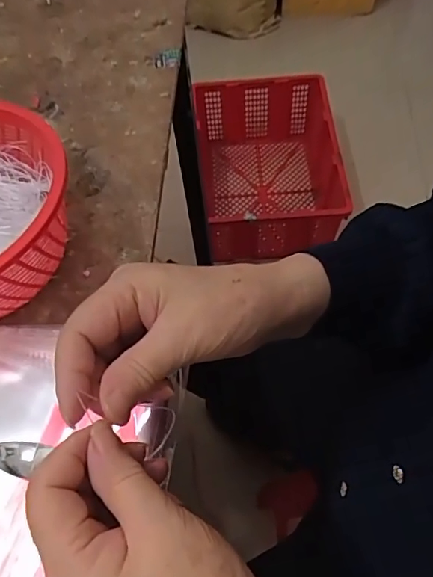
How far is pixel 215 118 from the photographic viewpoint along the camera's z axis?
1.443m

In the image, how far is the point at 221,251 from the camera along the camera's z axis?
1220mm

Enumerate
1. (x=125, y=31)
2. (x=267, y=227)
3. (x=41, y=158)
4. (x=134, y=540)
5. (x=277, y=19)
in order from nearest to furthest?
(x=134, y=540) < (x=41, y=158) < (x=125, y=31) < (x=267, y=227) < (x=277, y=19)

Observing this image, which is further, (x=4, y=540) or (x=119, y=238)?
(x=119, y=238)

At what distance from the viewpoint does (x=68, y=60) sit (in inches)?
21.21

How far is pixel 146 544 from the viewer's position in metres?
0.179

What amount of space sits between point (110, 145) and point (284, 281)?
268 mm

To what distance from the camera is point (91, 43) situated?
0.556m

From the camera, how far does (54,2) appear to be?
1.962ft

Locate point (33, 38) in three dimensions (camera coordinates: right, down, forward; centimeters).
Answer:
(-20.2, -26.9, 56.4)

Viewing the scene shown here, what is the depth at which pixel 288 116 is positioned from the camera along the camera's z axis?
147.4 cm

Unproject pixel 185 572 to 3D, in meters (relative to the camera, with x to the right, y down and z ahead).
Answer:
(-0.012, 0.112, 0.175)

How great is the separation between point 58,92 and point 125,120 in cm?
9.0

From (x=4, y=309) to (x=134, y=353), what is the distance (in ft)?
0.501

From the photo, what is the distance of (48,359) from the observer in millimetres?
320

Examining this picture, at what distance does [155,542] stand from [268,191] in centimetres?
129.0

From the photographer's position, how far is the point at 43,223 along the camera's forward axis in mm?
306

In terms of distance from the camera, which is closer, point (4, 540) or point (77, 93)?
point (4, 540)

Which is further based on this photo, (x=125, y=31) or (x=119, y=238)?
(x=125, y=31)

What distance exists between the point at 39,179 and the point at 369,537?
1.273ft

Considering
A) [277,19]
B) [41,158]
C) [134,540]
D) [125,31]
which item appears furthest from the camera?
[277,19]

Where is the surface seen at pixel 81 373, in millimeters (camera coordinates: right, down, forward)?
(-63, 42, 220)

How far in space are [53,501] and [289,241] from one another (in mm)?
1029
